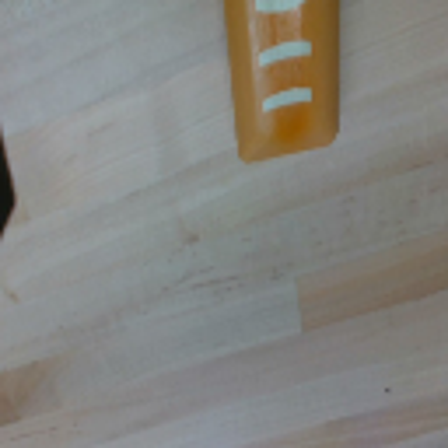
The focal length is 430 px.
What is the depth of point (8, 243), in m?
0.24
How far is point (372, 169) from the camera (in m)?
0.23
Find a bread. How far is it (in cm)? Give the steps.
Position in the image: (281, 75)
Opposite edges: (232, 80), (337, 80)
Apparent size = 337 - 232 = 105 px
Physical size ~ 4.3 cm
Distance from the camera = focal length * physical size / apparent size = 430 * 4.3 / 105 = 17.6 cm
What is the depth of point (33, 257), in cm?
24.1
